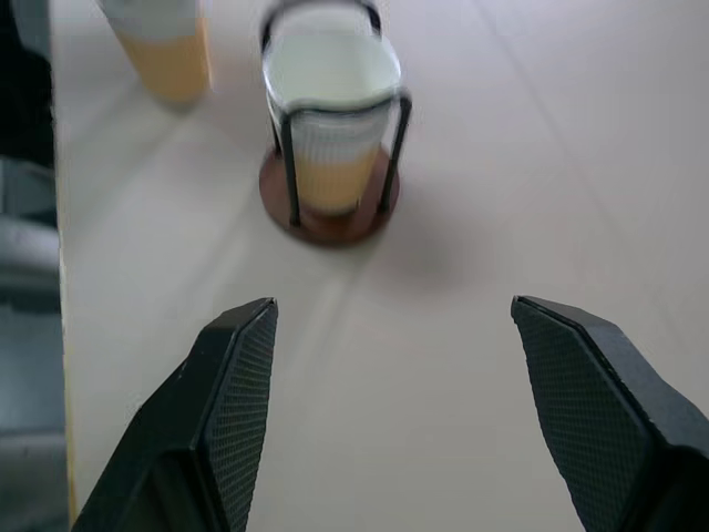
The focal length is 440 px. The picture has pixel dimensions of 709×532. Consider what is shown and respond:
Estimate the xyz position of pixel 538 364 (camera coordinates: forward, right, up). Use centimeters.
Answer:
(9.2, 4.0, -2.1)

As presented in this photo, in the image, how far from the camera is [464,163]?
0.360 metres

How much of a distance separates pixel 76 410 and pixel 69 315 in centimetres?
6.3

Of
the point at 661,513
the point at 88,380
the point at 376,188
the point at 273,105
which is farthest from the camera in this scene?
the point at 376,188

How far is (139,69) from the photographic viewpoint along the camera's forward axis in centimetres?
34.0

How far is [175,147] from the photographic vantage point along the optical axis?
347 millimetres

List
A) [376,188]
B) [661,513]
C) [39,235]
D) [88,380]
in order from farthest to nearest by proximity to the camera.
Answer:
[39,235], [376,188], [88,380], [661,513]

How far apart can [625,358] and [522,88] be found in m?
0.394

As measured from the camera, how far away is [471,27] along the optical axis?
1.409 ft

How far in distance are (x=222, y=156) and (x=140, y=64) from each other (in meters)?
0.091

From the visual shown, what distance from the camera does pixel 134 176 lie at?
33.4 centimetres

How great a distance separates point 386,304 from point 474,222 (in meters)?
0.098

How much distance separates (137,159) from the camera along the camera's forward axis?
13.40 inches

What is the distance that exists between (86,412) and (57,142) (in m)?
0.215

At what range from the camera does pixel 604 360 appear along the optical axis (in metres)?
0.070

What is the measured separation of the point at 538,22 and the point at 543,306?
18.01 inches

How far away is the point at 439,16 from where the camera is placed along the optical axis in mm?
432

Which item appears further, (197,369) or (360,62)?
(360,62)

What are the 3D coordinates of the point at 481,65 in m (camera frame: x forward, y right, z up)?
(0.408, 0.124, 0.187)

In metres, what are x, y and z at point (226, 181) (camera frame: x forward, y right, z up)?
(0.338, -0.095, 0.065)

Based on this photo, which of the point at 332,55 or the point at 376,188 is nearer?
the point at 332,55

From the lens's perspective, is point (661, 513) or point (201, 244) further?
point (201, 244)

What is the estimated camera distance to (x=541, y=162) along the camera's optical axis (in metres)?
0.369
